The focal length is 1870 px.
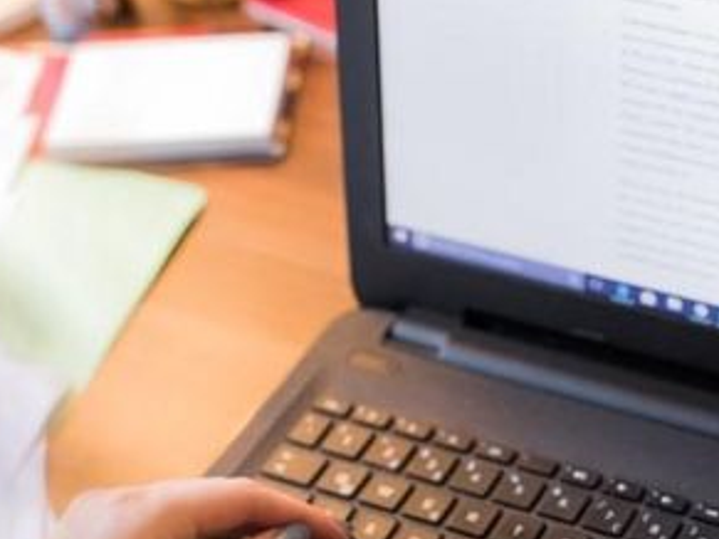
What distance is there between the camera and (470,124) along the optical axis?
0.90 m

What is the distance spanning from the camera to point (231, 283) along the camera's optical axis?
1057mm

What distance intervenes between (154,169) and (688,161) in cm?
41

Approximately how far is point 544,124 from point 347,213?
0.13 metres

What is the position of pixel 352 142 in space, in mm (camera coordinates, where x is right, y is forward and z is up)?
(-4, 936, 63)

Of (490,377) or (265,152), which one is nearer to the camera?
(490,377)

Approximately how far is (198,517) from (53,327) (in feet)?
0.76

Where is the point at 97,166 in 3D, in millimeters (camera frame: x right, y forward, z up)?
(-157, 1152, 62)

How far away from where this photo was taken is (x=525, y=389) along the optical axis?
935 mm

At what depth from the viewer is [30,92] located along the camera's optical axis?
120 centimetres

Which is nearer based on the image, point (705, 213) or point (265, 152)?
point (705, 213)

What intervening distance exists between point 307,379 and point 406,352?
5cm

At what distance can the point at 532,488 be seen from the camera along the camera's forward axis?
0.88 meters

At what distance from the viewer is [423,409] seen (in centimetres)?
93

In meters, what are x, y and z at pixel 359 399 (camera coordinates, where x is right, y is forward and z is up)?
(0.00, 0.94, -0.06)

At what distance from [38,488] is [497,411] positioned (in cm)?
23

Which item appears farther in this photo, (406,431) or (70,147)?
(70,147)

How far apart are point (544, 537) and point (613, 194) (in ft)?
0.53

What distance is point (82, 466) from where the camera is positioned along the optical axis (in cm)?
96

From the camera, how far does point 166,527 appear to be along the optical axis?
0.85 metres

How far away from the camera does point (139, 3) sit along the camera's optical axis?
1282mm
